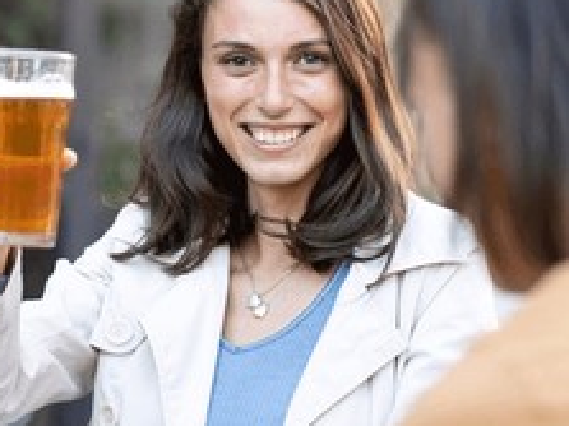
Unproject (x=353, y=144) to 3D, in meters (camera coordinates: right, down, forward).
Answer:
(0.09, -0.09, 2.55)

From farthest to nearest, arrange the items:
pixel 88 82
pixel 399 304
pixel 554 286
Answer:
1. pixel 88 82
2. pixel 399 304
3. pixel 554 286

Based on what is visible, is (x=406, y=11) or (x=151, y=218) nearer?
(x=406, y=11)

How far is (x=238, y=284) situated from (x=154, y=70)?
334 centimetres

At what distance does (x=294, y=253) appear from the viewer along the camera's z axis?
247 cm

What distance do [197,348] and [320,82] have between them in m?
0.39

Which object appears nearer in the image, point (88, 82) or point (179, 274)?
point (179, 274)

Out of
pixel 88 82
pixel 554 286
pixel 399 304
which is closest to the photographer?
pixel 554 286

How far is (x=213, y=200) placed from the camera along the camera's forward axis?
2592mm

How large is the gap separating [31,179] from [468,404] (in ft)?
3.32

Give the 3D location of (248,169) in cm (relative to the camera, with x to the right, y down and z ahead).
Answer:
(-5, -6, 250)

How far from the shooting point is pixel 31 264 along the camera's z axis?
546 centimetres

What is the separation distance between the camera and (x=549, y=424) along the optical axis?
1.12m

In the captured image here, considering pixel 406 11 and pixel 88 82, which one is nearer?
pixel 406 11

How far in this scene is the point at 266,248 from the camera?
255 cm

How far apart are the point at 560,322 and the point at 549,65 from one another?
0.17m

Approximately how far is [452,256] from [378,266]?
97mm

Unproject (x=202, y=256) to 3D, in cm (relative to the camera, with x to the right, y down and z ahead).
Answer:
(-11, 6, 252)

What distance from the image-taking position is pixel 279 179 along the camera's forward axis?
2479mm

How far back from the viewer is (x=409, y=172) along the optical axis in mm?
2601

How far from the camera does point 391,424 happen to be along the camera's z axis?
2326 millimetres

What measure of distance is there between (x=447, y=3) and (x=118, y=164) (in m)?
4.43

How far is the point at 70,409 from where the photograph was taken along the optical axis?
563 centimetres
